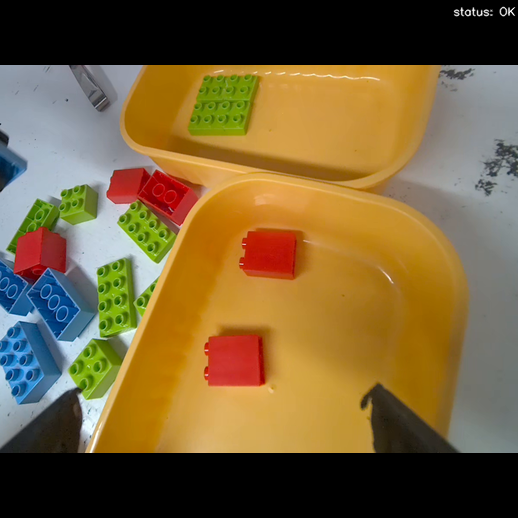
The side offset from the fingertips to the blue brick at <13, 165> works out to 5.5 inches to the left.
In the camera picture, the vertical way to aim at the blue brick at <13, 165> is up.
